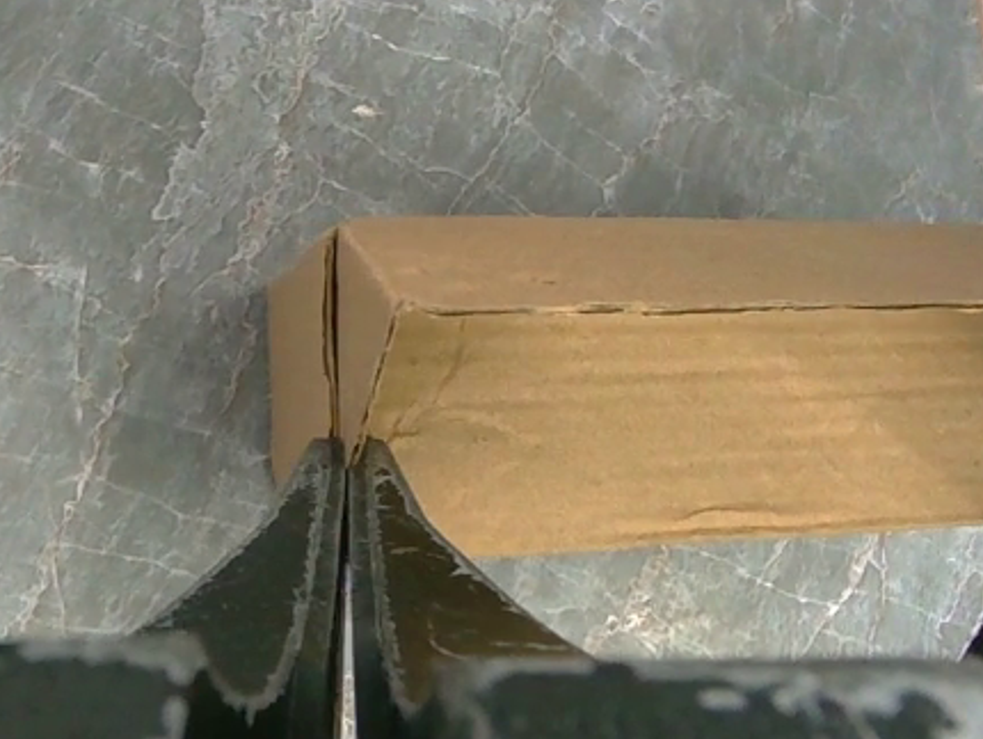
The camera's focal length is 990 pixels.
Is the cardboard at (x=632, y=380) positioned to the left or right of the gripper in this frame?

Right

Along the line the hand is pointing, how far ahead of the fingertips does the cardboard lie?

1.5 cm

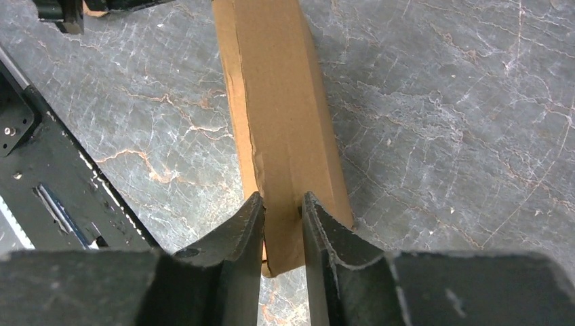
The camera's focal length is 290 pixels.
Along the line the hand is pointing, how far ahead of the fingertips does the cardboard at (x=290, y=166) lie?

1.2 cm

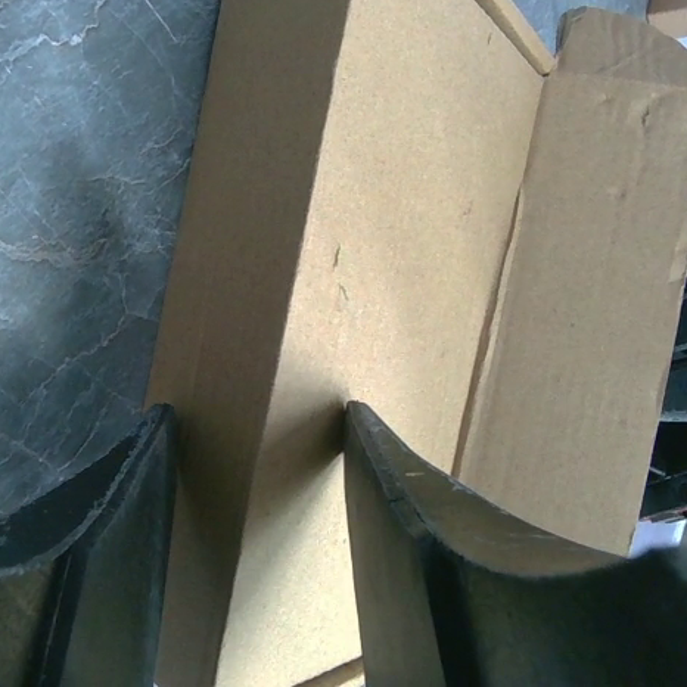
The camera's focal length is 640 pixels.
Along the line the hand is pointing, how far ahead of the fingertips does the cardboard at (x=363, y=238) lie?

2.6 cm

